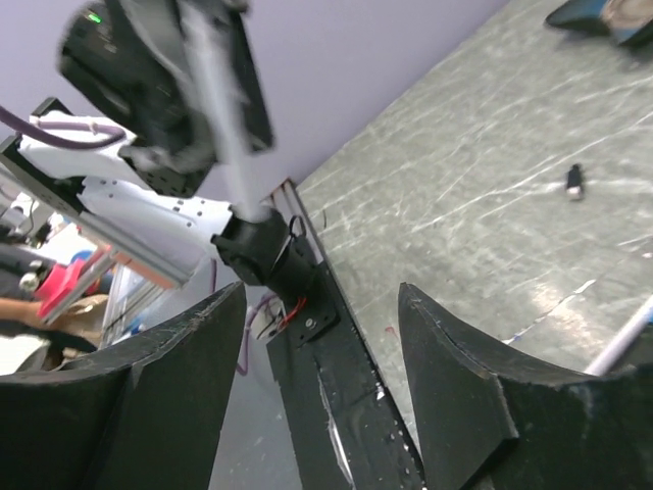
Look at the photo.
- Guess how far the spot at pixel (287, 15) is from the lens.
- 64.5 cm
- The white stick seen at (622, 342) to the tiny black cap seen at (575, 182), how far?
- 16.7 cm
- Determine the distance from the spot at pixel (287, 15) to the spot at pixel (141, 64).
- 51.9 cm
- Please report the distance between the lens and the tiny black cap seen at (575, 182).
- 39.7 cm
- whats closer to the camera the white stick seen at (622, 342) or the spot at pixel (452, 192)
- The white stick seen at (622, 342)
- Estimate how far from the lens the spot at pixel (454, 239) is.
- 46.5 cm
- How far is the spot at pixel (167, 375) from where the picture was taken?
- 8.0 cm
